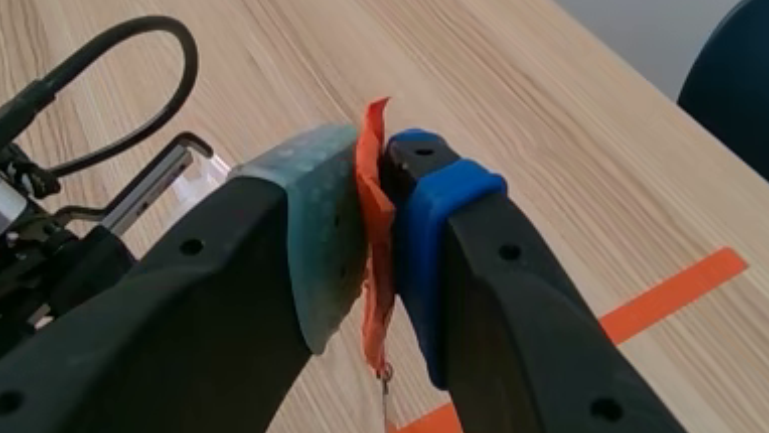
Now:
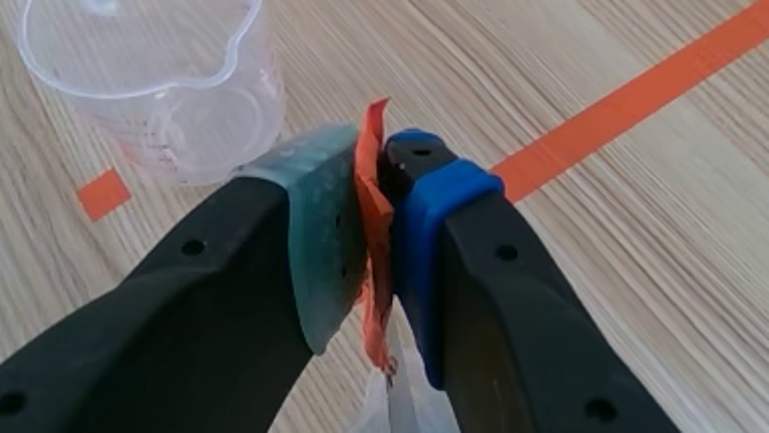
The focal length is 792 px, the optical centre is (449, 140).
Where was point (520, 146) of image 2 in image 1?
hidden
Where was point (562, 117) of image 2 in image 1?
hidden
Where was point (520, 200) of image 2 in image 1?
hidden
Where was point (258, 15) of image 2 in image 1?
hidden
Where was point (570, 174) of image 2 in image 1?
hidden
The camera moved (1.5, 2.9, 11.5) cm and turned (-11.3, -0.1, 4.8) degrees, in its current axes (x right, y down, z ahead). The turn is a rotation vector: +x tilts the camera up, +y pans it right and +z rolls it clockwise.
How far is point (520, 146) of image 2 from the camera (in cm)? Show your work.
Match in image 1: hidden, so can't triangulate
Depth ≈ 35.2 cm
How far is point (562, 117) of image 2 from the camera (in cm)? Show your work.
Match in image 1: hidden, so can't triangulate
Depth ≈ 35.8 cm
